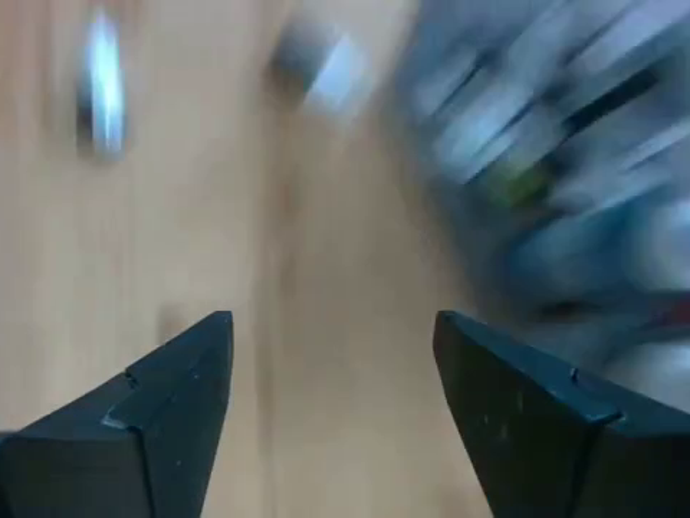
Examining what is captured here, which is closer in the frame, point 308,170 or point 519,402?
point 519,402

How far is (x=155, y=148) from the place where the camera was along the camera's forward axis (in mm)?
228

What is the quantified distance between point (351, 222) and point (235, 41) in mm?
116

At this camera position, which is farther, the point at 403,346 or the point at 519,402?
the point at 403,346

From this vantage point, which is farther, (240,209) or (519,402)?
(240,209)

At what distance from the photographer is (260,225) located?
23.3 cm

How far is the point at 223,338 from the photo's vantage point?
8.8cm

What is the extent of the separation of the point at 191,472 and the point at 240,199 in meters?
0.176

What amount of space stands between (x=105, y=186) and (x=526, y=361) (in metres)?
0.209

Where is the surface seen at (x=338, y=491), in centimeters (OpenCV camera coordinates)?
(-0.3, 10.9, 22.0)

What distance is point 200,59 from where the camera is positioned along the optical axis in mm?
241

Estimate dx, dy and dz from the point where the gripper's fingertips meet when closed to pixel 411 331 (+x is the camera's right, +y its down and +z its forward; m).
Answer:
(0.033, 0.018, 0.130)

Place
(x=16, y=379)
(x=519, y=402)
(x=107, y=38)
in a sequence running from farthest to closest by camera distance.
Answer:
(x=107, y=38)
(x=16, y=379)
(x=519, y=402)

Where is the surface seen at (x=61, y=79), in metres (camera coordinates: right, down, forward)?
(-0.144, -0.091, 0.223)

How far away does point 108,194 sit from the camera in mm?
219

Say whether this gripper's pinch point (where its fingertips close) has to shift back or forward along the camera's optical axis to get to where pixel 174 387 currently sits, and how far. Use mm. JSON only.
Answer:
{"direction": "back", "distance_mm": 43}

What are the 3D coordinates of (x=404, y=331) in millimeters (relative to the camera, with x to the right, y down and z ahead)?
(29, 36, 239)

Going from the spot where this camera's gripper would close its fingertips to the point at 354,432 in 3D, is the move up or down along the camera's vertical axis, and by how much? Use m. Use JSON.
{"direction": "down", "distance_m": 0.064}

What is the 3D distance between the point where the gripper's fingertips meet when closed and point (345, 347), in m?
0.124

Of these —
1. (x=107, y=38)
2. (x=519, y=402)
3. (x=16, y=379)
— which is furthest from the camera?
(x=107, y=38)

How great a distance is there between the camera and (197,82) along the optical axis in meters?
0.238

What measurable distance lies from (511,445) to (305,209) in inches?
6.84

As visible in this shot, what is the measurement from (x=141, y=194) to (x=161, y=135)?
0.032m

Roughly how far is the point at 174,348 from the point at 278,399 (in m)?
0.149

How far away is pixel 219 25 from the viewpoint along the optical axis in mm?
246

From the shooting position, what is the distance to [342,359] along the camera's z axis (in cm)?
23.0

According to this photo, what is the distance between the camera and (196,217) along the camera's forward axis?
0.227 metres
